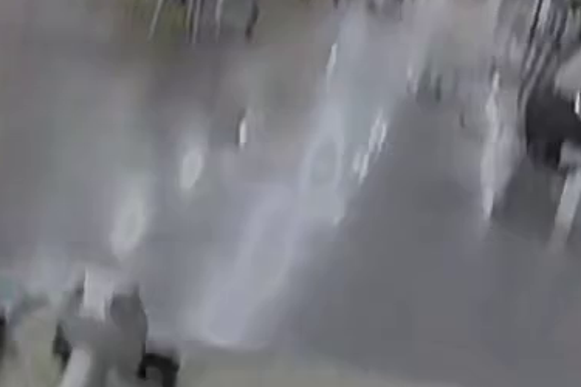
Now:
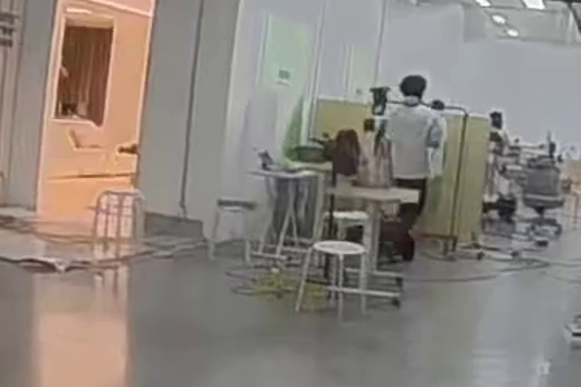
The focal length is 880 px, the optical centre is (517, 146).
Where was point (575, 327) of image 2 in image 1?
[422, 80]
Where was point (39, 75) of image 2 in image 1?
out of view
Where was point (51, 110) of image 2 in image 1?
out of view
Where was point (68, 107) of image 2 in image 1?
out of view
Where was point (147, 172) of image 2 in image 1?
out of view
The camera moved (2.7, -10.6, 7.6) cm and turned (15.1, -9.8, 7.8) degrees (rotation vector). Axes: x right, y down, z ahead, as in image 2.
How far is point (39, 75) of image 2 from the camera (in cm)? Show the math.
Match in image 1: out of view, so can't triangulate
Depth by eye ≈ 688.0 cm
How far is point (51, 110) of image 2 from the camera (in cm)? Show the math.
Match in image 1: out of view, so can't triangulate
Depth by eye ≈ 686.5 cm
